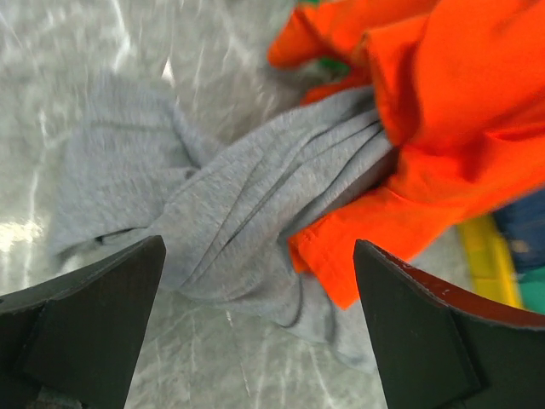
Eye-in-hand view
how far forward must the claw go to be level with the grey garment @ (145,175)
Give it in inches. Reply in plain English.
The approach-axis offset between the TCP and the grey garment @ (145,175) is 3.9 in.
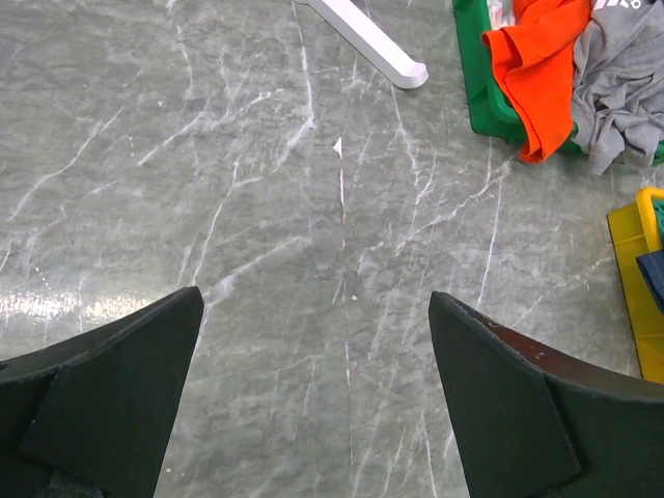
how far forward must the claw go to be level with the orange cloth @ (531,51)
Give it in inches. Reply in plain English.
The approach-axis offset between the TCP and the orange cloth @ (531,51) is 14.5 in.
